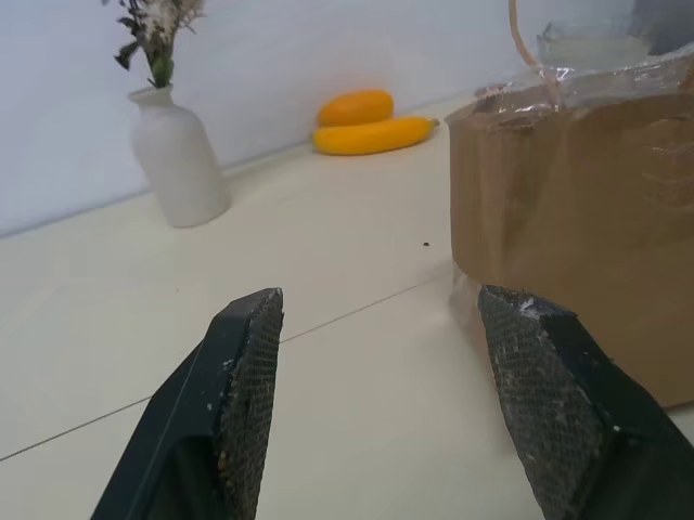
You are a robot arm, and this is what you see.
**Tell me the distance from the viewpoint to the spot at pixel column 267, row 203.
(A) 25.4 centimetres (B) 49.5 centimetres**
B

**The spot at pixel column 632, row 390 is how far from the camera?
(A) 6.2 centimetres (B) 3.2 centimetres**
A

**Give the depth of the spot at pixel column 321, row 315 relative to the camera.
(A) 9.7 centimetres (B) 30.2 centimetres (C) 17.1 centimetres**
B

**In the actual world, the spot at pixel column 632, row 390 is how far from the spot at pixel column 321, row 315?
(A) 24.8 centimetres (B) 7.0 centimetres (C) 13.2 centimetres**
A

